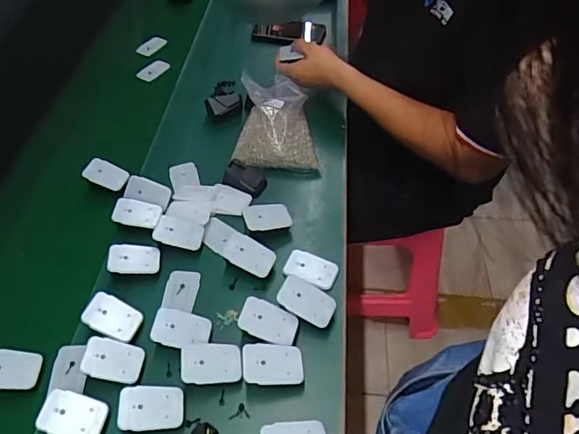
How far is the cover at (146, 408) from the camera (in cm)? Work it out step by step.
Endpoints: (118, 408), (184, 408)
Real size ~ 7.5 cm
Apparent size = 184 - 118 = 66 px
Focal length ~ 470 px
Depth = focal length * real size / apparent size = 470 * 7.5 / 66 = 53.4 cm
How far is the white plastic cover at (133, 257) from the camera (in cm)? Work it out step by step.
Endpoints: (106, 259), (160, 259)
Real size ~ 7.6 cm
Apparent size = 160 - 106 = 54 px
Depth = focal length * real size / apparent size = 470 * 7.6 / 54 = 66.1 cm
